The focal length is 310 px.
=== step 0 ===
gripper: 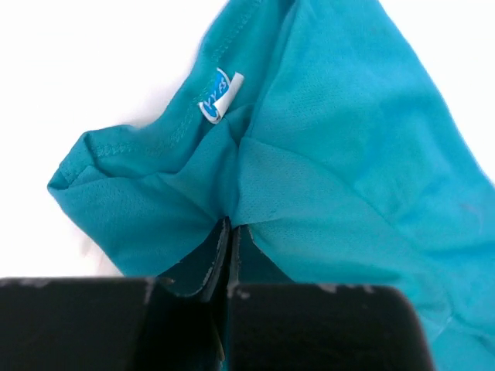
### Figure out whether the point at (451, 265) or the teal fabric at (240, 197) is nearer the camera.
the teal fabric at (240, 197)

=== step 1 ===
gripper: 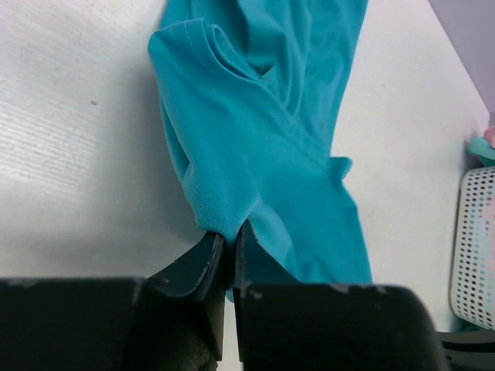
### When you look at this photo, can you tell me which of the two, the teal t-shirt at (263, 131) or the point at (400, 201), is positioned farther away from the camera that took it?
the point at (400, 201)

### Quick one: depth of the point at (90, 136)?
around 19.8 cm

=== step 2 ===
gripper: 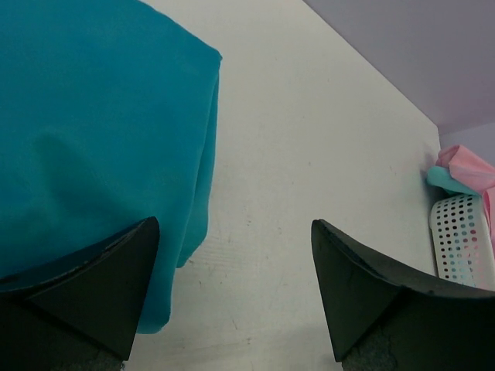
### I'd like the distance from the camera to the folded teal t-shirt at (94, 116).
around 15.5 cm

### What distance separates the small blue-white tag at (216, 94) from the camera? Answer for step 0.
around 14.3 cm

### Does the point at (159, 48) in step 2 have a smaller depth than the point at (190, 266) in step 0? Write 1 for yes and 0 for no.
0

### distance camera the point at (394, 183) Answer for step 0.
around 17.3 cm

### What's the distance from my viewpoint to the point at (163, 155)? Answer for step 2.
around 17.7 cm

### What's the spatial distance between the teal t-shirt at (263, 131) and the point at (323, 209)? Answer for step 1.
around 10.8 cm

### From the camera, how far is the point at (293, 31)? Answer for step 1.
around 29.3 cm

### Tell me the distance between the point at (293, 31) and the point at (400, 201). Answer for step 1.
around 30.8 cm

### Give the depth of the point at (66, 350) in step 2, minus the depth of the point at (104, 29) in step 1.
-12.8 cm

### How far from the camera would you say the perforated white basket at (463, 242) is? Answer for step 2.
around 48.1 cm

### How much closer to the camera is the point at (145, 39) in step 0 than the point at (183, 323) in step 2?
6.0 cm

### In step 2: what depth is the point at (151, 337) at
around 18.7 cm

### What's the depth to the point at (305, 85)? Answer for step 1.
around 31.0 cm

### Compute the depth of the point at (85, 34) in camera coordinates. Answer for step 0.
around 13.5 cm

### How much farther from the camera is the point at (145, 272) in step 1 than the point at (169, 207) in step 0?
8.2 cm

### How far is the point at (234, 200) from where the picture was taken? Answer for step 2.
around 25.1 cm

